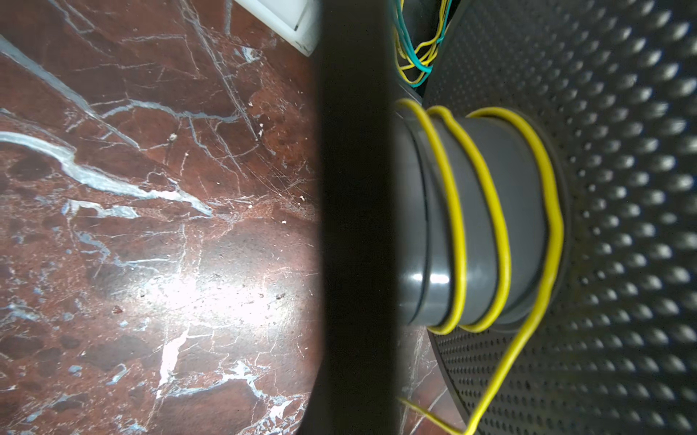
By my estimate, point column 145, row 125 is sixteen centimetres from the camera.
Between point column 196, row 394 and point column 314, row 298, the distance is twelve centimetres.
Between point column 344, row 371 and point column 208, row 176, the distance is seventeen centimetres.
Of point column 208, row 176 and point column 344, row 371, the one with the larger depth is point column 208, row 176.
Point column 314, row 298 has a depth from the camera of twenty-four centimetres.
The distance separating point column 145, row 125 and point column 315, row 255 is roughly sixteen centimetres.
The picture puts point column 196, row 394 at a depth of twenty-one centimetres.
